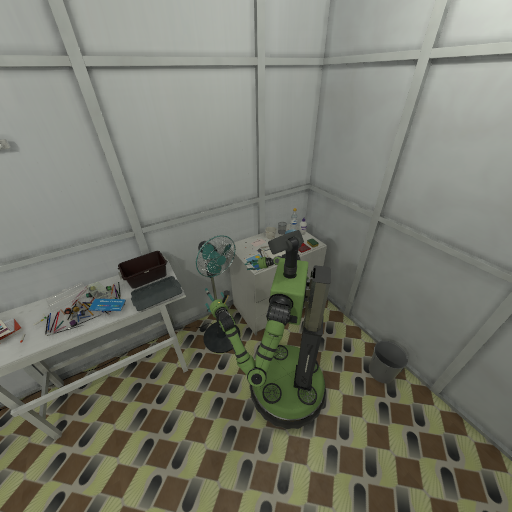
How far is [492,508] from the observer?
4.644 feet

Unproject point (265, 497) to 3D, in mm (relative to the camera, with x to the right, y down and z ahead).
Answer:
(57, 1457, 1471)

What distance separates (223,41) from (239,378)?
240.3 centimetres

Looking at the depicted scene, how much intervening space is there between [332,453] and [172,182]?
7.091 ft

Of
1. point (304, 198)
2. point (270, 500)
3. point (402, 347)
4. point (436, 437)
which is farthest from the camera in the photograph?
point (304, 198)

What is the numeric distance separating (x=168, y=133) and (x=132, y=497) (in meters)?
2.271

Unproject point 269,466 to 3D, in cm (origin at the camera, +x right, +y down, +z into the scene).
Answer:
(8.8, 137.0, 158.7)

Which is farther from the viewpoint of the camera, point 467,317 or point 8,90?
point 467,317

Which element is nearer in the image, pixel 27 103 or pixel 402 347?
pixel 27 103

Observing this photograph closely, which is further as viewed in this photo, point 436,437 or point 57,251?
point 436,437

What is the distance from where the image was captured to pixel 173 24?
4.357 ft

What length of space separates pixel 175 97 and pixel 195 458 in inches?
91.80

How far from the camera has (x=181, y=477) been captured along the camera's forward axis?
5.093 ft

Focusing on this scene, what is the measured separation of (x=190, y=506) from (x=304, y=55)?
3054mm

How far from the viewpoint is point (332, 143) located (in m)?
2.043

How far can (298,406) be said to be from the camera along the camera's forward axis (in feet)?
5.426

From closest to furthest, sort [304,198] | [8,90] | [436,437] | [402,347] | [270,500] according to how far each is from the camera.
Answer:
[8,90] → [270,500] → [436,437] → [402,347] → [304,198]

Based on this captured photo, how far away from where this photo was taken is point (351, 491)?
4.871ft

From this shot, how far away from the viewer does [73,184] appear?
1.458 m

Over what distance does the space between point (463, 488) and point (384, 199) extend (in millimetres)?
1875

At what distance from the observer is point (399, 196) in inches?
66.82

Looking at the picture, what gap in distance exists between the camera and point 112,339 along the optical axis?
216.8 centimetres

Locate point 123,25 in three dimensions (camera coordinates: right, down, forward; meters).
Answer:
(-0.670, -1.166, 1.234)
